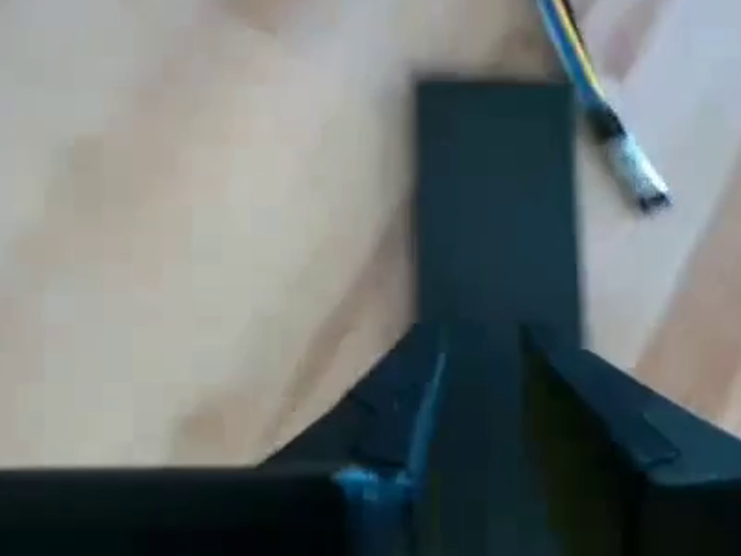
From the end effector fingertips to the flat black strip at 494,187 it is 7.4 centimeters.
